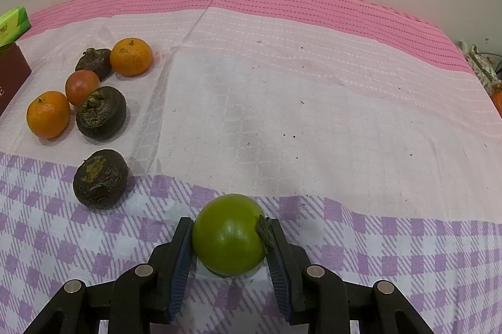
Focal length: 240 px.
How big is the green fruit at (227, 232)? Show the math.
Physical size ≈ 3.6 cm
Edge pixels: (226, 194), (230, 276)
Size in pixels = sqrt((230 - 226)^2 + (276 - 194)^2) = 82 px
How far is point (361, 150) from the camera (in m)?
0.153
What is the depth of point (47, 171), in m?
0.144
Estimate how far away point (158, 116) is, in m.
0.161
